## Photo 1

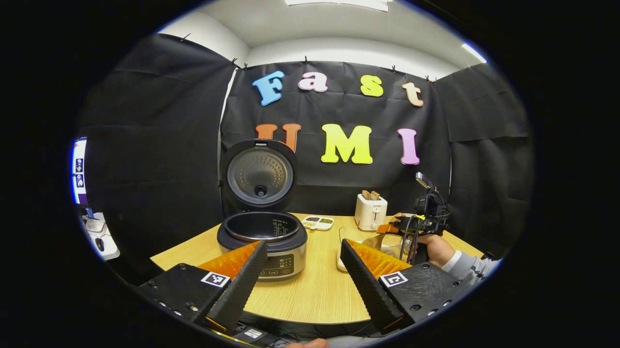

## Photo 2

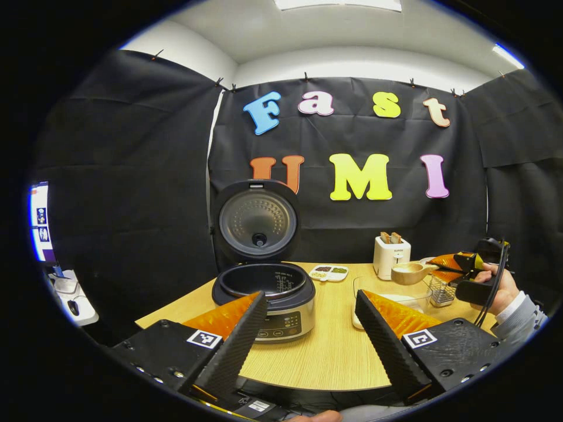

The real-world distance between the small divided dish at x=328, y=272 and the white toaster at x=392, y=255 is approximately 0.277 m.
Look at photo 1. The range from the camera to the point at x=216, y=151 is 0.964 m.
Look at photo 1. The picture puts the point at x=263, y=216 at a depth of 0.458 m.
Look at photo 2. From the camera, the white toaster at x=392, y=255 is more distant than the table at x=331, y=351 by 0.297 m.
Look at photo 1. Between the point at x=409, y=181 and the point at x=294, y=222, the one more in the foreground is the point at x=294, y=222.
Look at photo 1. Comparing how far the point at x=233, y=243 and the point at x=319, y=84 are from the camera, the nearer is the point at x=233, y=243.
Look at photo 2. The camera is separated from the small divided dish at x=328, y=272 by 0.719 m.
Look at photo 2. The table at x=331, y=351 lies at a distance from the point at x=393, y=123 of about 1.184 m.
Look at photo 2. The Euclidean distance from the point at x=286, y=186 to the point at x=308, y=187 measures 0.568 m.
